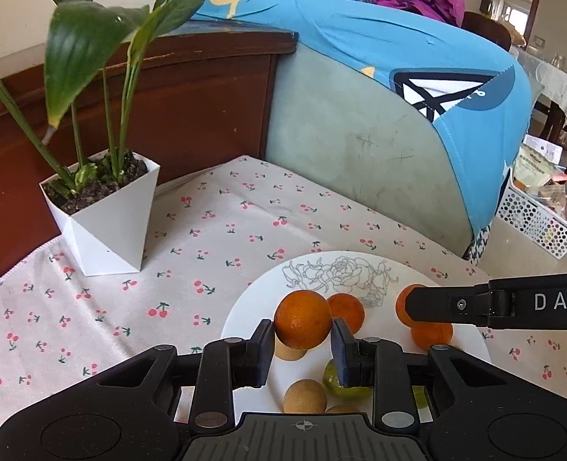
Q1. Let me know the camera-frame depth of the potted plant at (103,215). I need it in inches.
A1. 8.2 in

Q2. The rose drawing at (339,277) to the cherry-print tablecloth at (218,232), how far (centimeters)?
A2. 12.8 cm

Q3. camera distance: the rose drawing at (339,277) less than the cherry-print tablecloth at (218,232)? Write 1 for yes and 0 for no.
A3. 1

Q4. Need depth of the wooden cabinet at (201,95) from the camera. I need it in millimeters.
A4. 333 mm

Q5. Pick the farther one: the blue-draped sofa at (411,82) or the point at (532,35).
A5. The point at (532,35)

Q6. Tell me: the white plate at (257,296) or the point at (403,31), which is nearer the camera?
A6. The white plate at (257,296)

